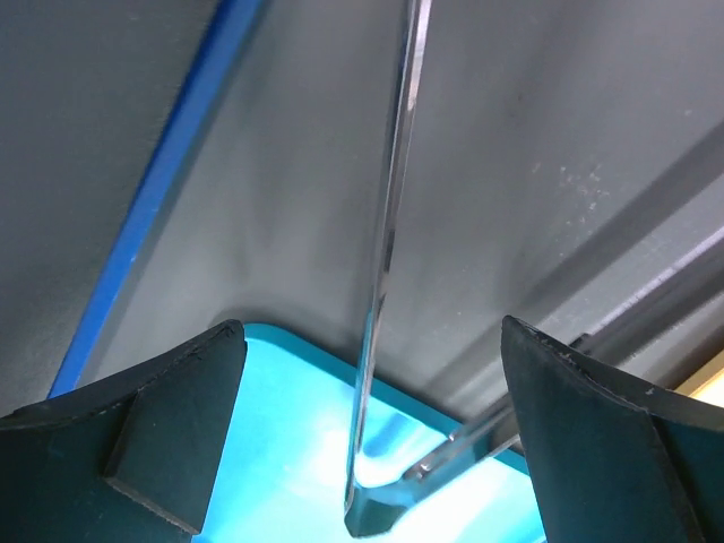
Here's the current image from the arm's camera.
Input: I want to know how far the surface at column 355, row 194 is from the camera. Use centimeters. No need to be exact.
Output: 14 centimeters, roughly.
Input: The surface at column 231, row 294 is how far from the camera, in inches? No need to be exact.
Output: Maybe 7 inches.
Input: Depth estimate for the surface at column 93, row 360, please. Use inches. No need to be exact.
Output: Estimated at 8 inches.
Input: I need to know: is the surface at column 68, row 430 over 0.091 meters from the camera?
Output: No.
